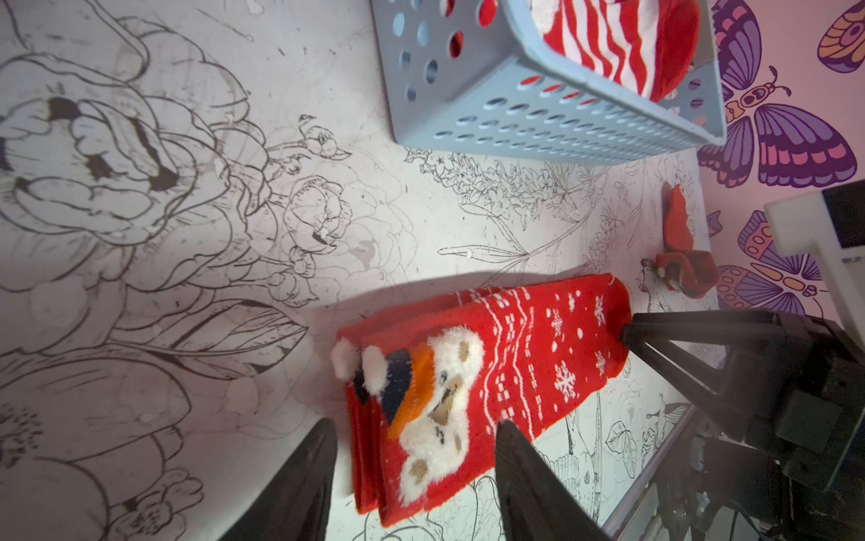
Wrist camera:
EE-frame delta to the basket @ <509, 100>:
Right: 4 centimeters, up: 9 centimeters and forward: 7 centimeters.
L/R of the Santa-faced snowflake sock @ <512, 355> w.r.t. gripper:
Right.
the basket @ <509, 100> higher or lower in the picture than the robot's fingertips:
Higher.
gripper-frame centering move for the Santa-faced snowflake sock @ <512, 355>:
Right: 5 centimeters and down: 3 centimeters.
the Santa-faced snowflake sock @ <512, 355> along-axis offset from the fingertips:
7 centimeters.
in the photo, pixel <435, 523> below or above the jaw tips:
Below.
